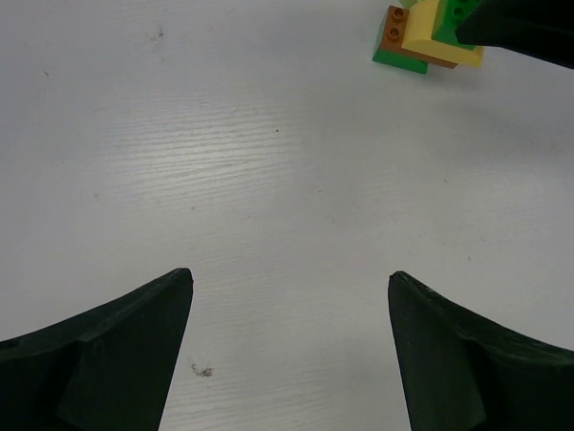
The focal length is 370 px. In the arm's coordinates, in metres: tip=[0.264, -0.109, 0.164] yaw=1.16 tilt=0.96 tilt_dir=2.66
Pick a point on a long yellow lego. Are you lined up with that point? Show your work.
Long yellow lego: pixel (417, 40)
Spot straight below the gripper: (276, 271)
Gap right in the picture ≈ 0.101 m
Gap up in the picture ≈ 0.168 m
Picture right, in the arm's axes = (cos(yaw), sin(yaw)) = (cos(1.16), sin(1.16)) = (0.399, 0.917)
Picture up, in the arm's axes = (-sin(yaw), cos(yaw)) = (-0.917, 0.399)
Move = gap right × picture right + gap up × picture up = 0.101 × (0.399, 0.917) + 0.168 × (-0.917, 0.399) = (-0.114, 0.160) m
Target = tip + move = (0.264, -0.109) + (-0.114, 0.160) = (0.150, 0.051) m
Distance to move = √((-0.114)² + 0.160²) = 0.196 m
Lined up (within 0.02 m)? 0.196 ≥ 0.02, so no
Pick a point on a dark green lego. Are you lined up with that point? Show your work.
Dark green lego: pixel (443, 23)
Spot straight below the gripper: (276, 271)
Gap right in the picture ≈ 0.110 m
Gap up in the picture ≈ 0.167 m
Picture right, in the arm's axes = (cos(yaw), sin(yaw)) = (cos(1.16), sin(1.16)) = (0.399, 0.917)
Picture up, in the arm's axes = (-sin(yaw), cos(yaw)) = (-0.917, 0.399)
Move = gap right × picture right + gap up × picture up = 0.110 × (0.399, 0.917) + 0.167 × (-0.917, 0.399) = (-0.109, 0.168) m
Target = tip + move = (0.264, -0.109) + (-0.109, 0.168) = (0.155, 0.059) m
Distance to move = √((-0.109)² + 0.168²) = 0.200 m
Lined up (within 0.02 m)? 0.200 ≥ 0.02, so no
